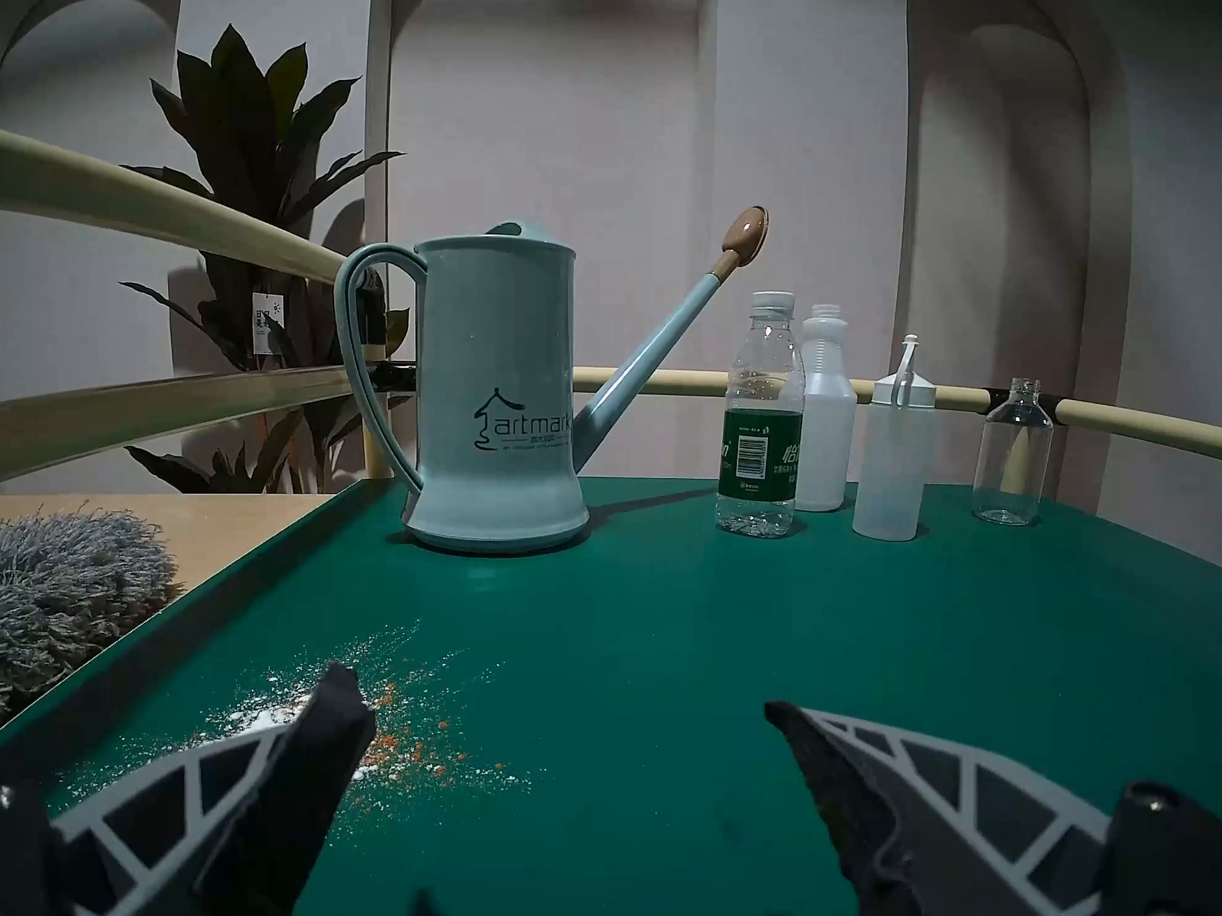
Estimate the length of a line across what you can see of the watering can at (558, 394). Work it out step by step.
Real span: about 19.9 cm
Endpoints: (550, 239), (567, 540)
Span in the image = sqrt((567 - 550)^2 + (540 - 239)^2) = 301 px
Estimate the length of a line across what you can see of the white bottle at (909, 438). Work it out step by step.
Real span: about 5.4 cm
Endpoints: (864, 433), (934, 441)
Span in the image = sqrt((934 - 864)^2 + (441 - 433)^2) = 70 px
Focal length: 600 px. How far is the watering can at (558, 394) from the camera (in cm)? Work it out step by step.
Depth = focal length * real span / span in the image = 600 * 19.9 / 301 = 39.7 cm
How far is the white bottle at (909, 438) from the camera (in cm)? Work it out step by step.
Depth = focal length * real span / span in the image = 600 * 5.4 / 70 = 46.3 cm
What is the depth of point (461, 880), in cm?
15.4
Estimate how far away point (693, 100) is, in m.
1.43
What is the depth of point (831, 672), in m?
0.27
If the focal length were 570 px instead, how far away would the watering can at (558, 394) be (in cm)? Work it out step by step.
Depth = focal length * real span / span in the image = 570 * 19.9 / 301 = 37.7 cm
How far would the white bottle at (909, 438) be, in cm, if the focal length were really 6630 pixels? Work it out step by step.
Depth = focal length * real span / span in the image = 6630 * 5.4 / 70 = 511.5 cm
